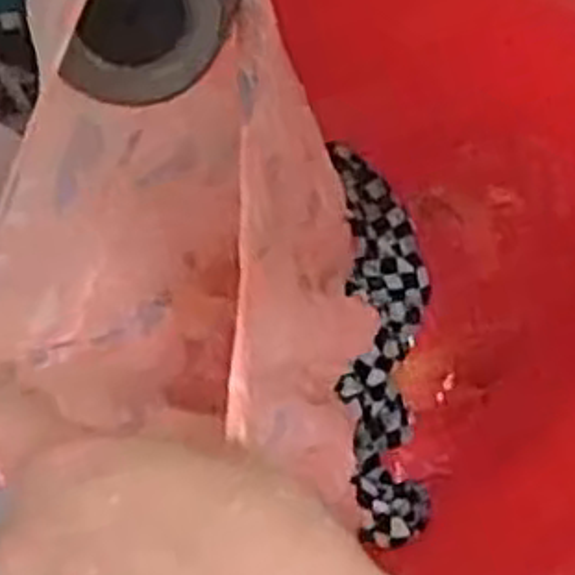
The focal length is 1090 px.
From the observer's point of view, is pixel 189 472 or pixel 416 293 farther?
pixel 416 293

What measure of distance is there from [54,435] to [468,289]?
71.0 centimetres

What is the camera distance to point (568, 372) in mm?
965

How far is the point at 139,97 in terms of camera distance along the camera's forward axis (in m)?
0.43

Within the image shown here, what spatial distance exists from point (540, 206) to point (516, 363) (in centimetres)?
14.8

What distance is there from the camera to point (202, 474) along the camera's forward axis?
0.930 feet

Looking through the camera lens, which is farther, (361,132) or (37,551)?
(361,132)

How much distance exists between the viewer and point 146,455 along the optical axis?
286mm

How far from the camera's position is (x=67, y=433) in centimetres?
31.1

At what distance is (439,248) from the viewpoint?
987 millimetres

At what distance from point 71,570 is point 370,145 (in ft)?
2.48

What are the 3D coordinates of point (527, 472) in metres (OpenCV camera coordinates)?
(0.204, 0.156, 0.932)

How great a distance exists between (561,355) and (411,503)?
0.616ft

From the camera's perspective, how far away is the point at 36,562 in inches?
10.86

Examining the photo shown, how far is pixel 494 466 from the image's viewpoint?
0.94 m

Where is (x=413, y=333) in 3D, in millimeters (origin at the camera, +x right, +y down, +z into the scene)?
(112, 41, 975)

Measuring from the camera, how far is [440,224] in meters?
0.99

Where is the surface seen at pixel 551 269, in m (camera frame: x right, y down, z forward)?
(0.243, -0.016, 0.989)

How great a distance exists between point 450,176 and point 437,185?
0.02 metres

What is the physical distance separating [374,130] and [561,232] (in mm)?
198
